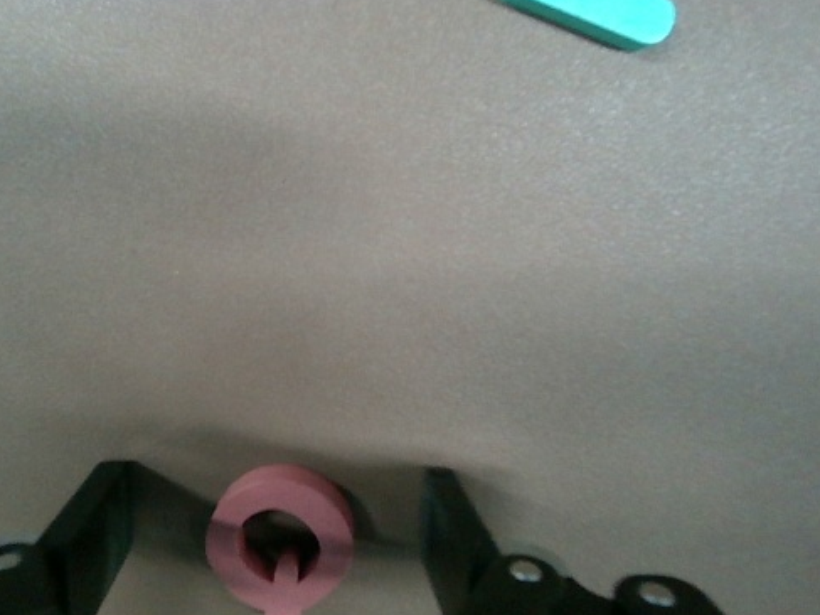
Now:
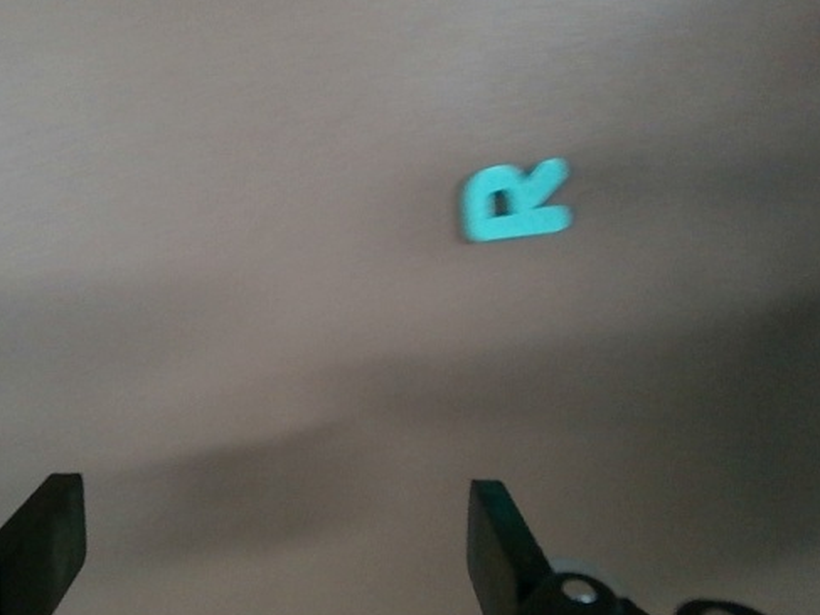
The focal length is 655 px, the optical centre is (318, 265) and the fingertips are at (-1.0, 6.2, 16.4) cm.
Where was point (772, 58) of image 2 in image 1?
out of view
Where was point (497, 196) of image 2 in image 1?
out of view
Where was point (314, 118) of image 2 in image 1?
out of view
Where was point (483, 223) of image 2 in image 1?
out of view
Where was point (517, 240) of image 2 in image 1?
[569, 22]
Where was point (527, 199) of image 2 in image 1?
out of view
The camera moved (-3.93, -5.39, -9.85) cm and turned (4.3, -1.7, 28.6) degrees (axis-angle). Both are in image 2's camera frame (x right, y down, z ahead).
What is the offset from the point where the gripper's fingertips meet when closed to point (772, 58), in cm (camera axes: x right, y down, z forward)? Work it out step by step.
In image 1: out of view, so can't triangulate
Estimated depth ≈ 22.6 cm
Right of the camera ≈ 15.9 cm
Down from the camera ≈ -7.2 cm
Offset = (right, down, depth) - fingertips = (15.9, -7.2, 22.6) - (-1.0, 6.2, 16.4) = (16.9, -13.4, 6.2) cm
Between the fingers? no
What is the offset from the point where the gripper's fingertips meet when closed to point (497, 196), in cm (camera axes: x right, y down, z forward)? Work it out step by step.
In image 1: out of view, so can't triangulate
Estimated depth ≈ 22.8 cm
Right of the camera = (x - centre x) × depth / focal length = (497 - 318) × 22.8 / 655 = 6.2 cm
Down from the camera = (y - centre y) × depth / focal length = (196 - 265) × 22.8 / 655 = -2.4 cm
Offset = (right, down, depth) - fingertips = (6.2, -2.4, 22.8) - (-1.0, 6.2, 16.4) = (7.2, -8.6, 6.4) cm
Between the fingers? no
